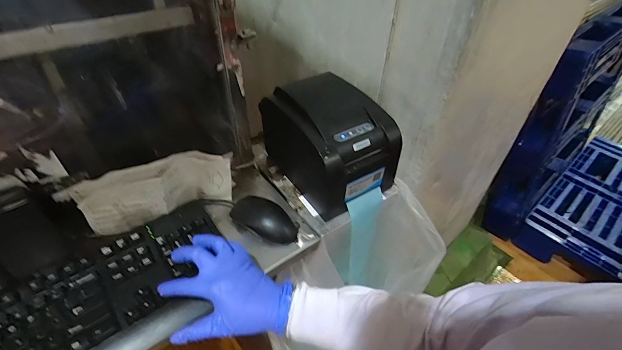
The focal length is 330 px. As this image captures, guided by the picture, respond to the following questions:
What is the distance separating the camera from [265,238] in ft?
1.653

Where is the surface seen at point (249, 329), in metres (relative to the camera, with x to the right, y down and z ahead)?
(-0.069, 0.173, 0.368)

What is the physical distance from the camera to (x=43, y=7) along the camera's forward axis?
648mm

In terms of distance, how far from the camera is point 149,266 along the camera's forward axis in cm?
44.5

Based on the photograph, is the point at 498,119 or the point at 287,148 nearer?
the point at 287,148

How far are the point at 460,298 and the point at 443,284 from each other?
121.8 cm

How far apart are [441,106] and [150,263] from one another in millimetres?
553

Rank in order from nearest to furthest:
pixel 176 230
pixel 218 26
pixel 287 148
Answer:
pixel 218 26 → pixel 176 230 → pixel 287 148

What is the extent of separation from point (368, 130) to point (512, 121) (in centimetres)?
79.1

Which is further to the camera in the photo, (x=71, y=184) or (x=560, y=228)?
(x=560, y=228)

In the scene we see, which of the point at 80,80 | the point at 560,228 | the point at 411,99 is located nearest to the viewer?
the point at 411,99

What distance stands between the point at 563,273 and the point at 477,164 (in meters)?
0.889

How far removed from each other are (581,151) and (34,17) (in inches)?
104.57

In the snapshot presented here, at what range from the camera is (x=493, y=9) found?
1.810 feet

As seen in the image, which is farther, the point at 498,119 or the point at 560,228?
the point at 560,228

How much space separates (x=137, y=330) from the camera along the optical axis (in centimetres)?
39.8

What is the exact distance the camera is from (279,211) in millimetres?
528

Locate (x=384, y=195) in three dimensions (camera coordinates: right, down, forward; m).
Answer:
(0.132, 0.037, 0.592)

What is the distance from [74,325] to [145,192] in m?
0.176

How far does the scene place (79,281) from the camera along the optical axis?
1.387 feet

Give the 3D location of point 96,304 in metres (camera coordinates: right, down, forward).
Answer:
(-0.265, 0.161, 0.406)

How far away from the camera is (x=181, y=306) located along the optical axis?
0.416 m

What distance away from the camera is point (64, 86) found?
0.634 m
